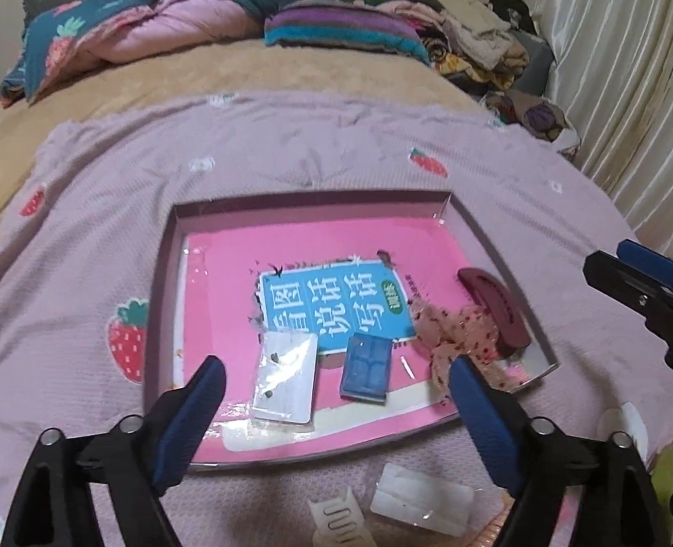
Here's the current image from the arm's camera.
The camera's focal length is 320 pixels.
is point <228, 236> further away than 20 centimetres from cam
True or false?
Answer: true
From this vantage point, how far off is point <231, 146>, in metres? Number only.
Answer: 0.384
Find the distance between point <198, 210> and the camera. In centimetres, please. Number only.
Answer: 27.8
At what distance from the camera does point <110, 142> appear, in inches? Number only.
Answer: 14.1
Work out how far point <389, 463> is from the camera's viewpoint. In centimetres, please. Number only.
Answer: 18.4
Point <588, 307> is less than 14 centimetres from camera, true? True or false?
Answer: false
